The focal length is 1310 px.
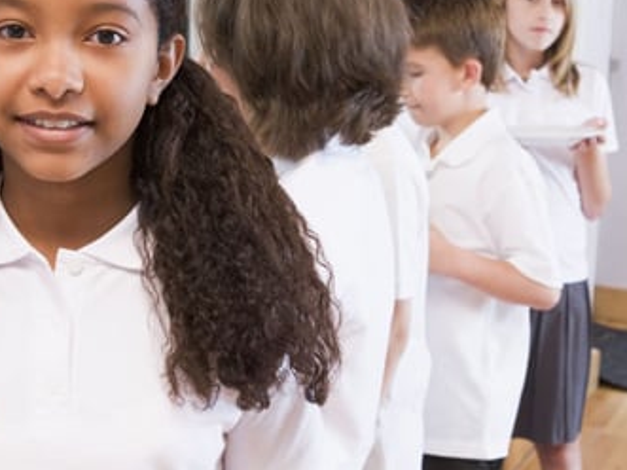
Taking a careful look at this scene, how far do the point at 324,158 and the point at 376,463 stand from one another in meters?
0.50

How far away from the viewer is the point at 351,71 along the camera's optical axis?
1.71 m

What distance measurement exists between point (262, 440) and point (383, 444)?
35.2 inches

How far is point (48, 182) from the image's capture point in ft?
3.48

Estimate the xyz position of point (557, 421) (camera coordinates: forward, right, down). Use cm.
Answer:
(288, 53, 40)

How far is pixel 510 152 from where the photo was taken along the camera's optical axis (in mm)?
2352

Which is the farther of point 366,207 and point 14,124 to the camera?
point 366,207

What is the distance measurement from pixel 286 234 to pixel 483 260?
121cm

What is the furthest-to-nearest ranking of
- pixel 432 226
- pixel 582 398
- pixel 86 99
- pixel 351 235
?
pixel 582 398
pixel 432 226
pixel 351 235
pixel 86 99

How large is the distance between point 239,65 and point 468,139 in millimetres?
737

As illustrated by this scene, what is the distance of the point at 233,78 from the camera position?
1743 millimetres

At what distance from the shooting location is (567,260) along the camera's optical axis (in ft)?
9.78

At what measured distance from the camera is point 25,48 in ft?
3.13

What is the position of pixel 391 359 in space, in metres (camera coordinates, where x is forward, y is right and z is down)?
(1.93, 0.11, 0.18)

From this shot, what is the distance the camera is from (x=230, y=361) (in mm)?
1039

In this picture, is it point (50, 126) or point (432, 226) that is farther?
point (432, 226)

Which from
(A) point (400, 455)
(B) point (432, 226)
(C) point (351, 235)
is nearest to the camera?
(C) point (351, 235)

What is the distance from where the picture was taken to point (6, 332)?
1.04 m

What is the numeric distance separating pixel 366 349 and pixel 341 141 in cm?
29

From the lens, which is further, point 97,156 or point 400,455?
point 400,455

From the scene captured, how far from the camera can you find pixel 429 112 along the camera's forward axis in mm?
2450

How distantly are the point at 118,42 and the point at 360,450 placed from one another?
0.81m

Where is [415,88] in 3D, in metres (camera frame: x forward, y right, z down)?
(2.44, 0.19, -0.27)
